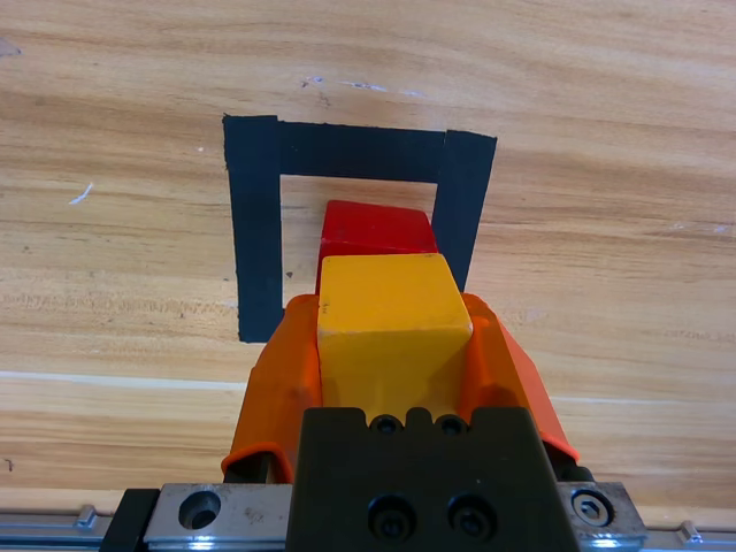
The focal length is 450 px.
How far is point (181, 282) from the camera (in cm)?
19.9
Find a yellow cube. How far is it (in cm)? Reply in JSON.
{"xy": [395, 328], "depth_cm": 11.4}
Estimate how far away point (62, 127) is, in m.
0.165
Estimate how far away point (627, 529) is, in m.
0.074
